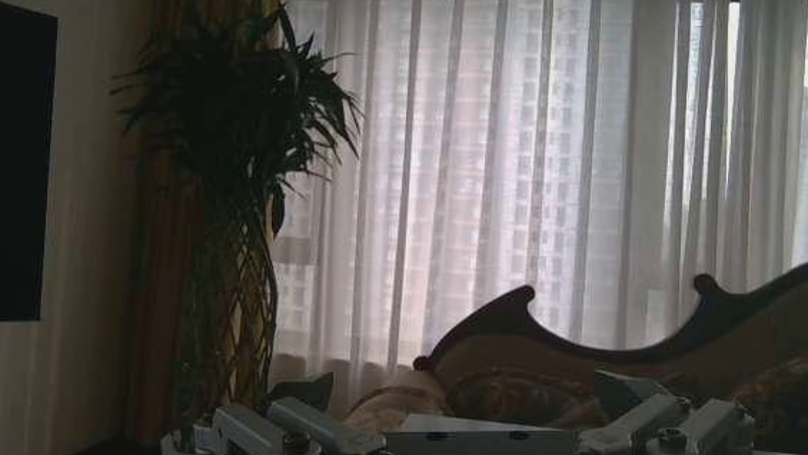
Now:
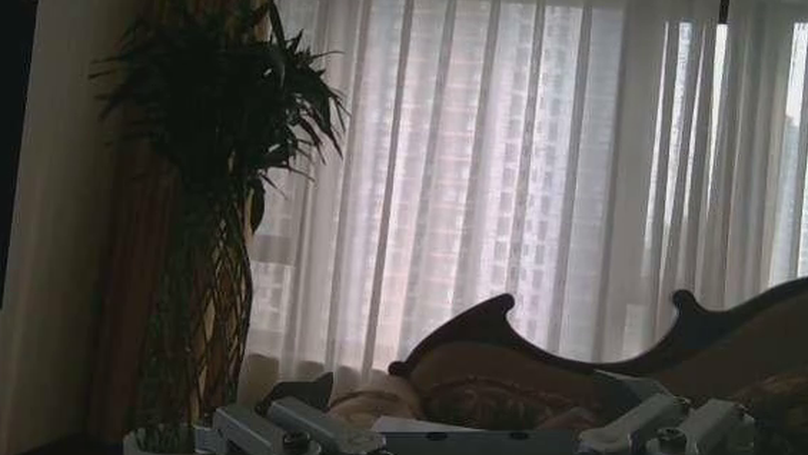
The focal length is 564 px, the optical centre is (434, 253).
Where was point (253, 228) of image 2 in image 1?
[275, 231]
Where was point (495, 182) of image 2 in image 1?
[511, 174]
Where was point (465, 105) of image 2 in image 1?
[477, 95]
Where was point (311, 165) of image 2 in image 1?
[327, 166]
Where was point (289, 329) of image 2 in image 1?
[314, 328]
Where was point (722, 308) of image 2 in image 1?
[744, 290]
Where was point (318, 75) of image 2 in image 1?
[330, 77]
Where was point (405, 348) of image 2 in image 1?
[429, 342]
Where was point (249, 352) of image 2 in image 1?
[277, 353]
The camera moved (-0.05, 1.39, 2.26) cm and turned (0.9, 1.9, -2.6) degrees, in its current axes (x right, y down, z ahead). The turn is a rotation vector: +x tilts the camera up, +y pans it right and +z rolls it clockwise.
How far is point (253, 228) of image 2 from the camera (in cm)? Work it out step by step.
In image 1: (275, 231)
Lens distortion: small
With the camera's turn undone = (275, 231) rotated by (-0.9, -1.9, 2.6) degrees = (256, 232)
Disparity in y = 232 - 228 = 4 px, too small to triangulate
Depth ≈ 194.6 cm
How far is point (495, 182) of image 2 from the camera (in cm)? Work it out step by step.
In image 1: (511, 174)
Lens distortion: small
With the camera's turn undone = (511, 174) rotated by (-0.9, -1.9, 2.6) degrees = (495, 186)
Disparity in y = 186 - 182 = 4 px, too small to triangulate
Depth ≈ 239.6 cm
